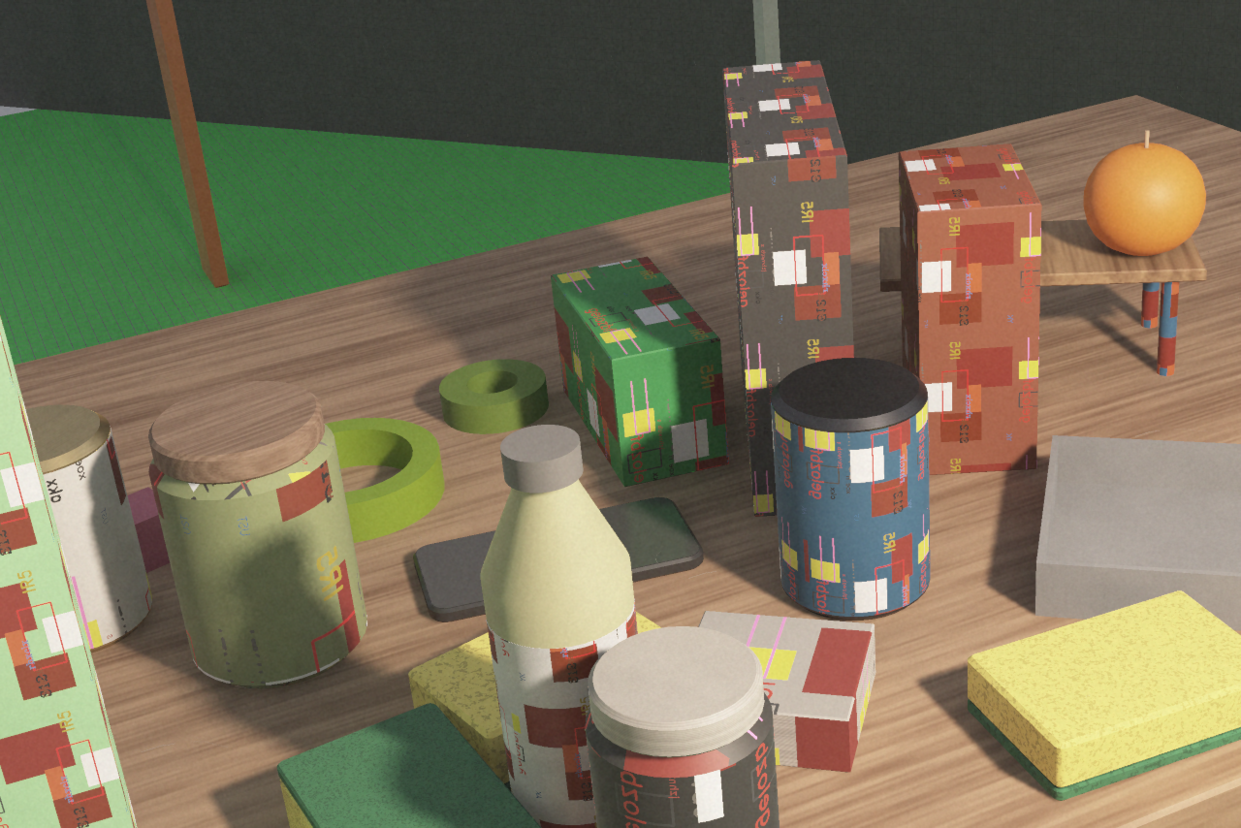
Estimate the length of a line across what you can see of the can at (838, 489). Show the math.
True span ≈ 7.2 cm
Edge pixels: (776, 490), (928, 488)
Span in pixels = √((928 - 776)² + (490 - 488)²) = 152 px
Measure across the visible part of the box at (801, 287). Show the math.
True span ≈ 5.7 cm
Edge pixels: (737, 291), (850, 284)
Span in pixels = √((850 - 737)² + (291 - 284)²) = 113 px
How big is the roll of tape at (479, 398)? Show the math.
True span ≈ 6.4 cm
Edge pixels: (441, 403), (546, 390)
Span in pixels = √((546 - 441)² + (403 - 390)²) = 106 px
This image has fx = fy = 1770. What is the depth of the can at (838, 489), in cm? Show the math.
Depth = focal length · true span / span in pixels = 1770 · 7.2 / 152 = 83.8 cm
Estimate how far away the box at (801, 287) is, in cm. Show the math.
Depth = focal length · true span / span in pixels = 1770 · 5.7 / 113 = 89.3 cm
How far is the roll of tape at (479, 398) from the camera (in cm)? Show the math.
Depth = focal length · true span / span in pixels = 1770 · 6.4 / 106 = 106.9 cm
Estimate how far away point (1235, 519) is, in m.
0.906
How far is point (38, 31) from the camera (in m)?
4.827
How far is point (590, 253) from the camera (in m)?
1.325
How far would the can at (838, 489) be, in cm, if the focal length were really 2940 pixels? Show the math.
Depth = focal length · true span / span in pixels = 2940 · 7.2 / 152 = 139.3 cm
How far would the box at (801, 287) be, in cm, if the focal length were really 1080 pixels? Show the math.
Depth = focal length · true span / span in pixels = 1080 · 5.7 / 113 = 54.5 cm
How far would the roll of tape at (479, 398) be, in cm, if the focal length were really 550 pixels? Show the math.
Depth = focal length · true span / span in pixels = 550 · 6.4 / 106 = 33.2 cm
